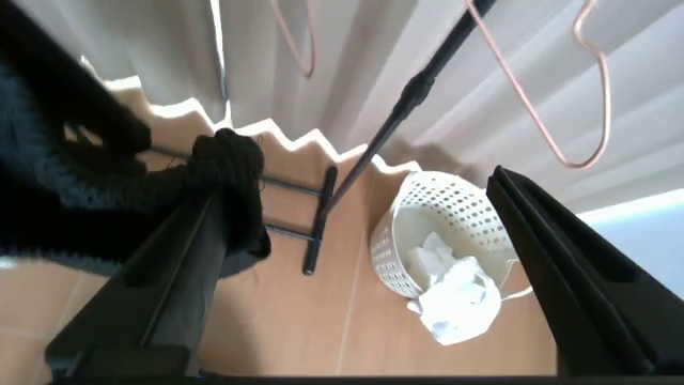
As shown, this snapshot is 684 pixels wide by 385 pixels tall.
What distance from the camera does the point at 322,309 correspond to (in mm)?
1176

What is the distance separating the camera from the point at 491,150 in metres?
1.101

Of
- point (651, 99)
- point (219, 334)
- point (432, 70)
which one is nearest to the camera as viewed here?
point (432, 70)

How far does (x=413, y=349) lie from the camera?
3.960ft

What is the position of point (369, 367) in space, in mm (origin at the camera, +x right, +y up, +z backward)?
(93, -581, -1156)

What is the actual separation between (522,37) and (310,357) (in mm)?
1049

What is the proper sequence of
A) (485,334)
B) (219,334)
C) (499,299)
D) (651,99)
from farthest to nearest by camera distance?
(485,334) → (219,334) → (499,299) → (651,99)

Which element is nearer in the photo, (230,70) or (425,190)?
(230,70)

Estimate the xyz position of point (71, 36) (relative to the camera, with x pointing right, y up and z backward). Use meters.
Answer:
(-0.790, 0.454, -1.009)

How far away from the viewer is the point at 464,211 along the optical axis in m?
1.193

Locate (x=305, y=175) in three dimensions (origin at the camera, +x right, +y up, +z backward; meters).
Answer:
(-0.134, 0.062, -1.307)

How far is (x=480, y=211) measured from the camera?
3.732 feet

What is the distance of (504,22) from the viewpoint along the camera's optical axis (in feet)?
2.199

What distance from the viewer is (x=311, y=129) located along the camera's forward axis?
1.281m

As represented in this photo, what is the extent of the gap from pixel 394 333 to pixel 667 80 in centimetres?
99.5

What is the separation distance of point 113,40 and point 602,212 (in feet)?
5.748

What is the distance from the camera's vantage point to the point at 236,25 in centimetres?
80.0

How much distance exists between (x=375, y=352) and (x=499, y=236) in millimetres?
560

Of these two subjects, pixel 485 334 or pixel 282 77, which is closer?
pixel 282 77

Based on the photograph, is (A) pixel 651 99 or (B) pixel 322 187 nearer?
(A) pixel 651 99

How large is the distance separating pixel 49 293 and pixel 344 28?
1.115 metres

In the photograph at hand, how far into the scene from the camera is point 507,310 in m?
1.343

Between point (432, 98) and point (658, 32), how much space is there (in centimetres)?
45.5
